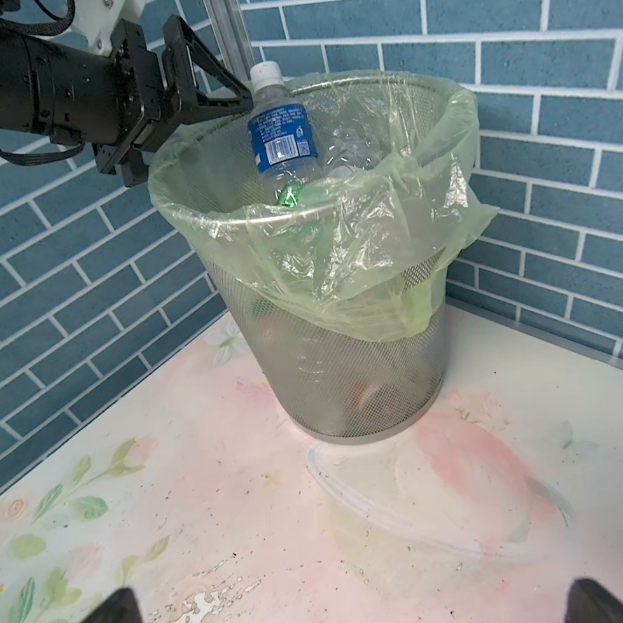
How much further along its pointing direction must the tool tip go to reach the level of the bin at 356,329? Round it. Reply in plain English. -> For the fingertips to be even with the bin at 356,329, the arm must advance 26 centimeters.
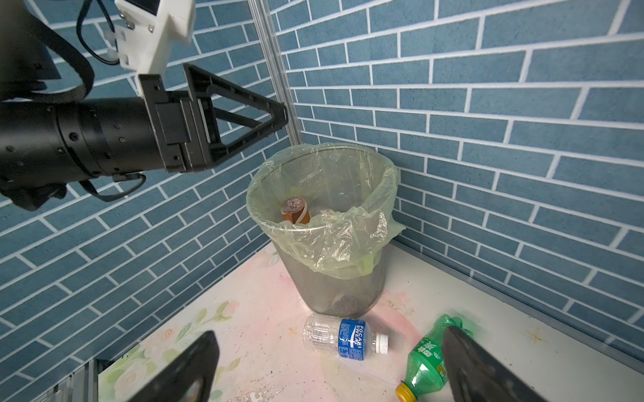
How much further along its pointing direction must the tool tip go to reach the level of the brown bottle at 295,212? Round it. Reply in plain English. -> For the fingertips to be even with the brown bottle at 295,212, the arm must advance 37 centimeters.
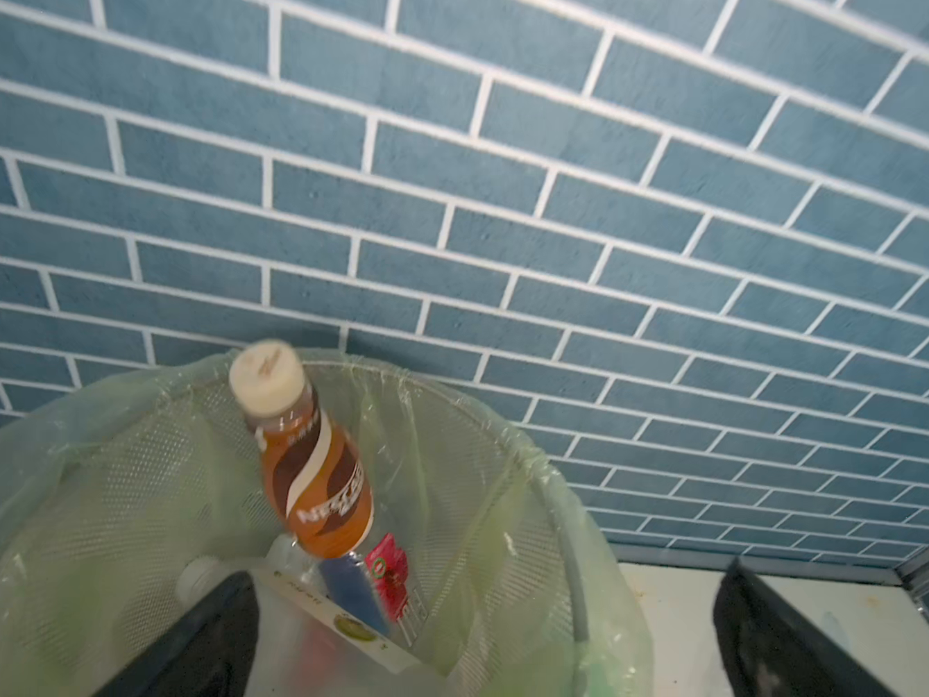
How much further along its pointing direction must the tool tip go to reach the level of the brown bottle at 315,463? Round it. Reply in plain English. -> For the fingertips to be even with the brown bottle at 315,463, the arm must advance 14 centimeters.
